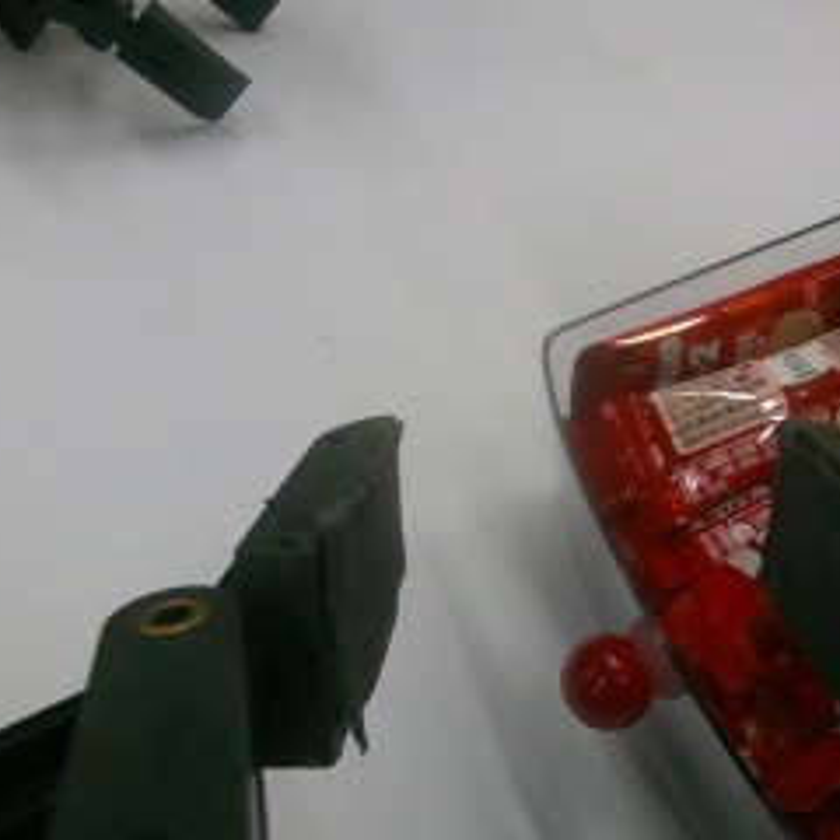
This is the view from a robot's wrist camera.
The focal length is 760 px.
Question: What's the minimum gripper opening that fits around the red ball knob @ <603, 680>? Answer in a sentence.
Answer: It measures about 15 mm.

